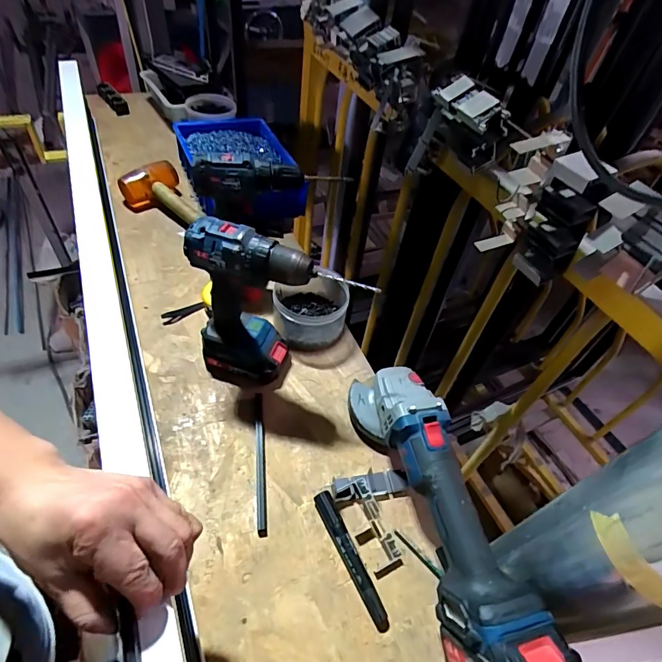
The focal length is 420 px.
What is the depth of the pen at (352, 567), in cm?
45.7
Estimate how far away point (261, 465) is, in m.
0.527
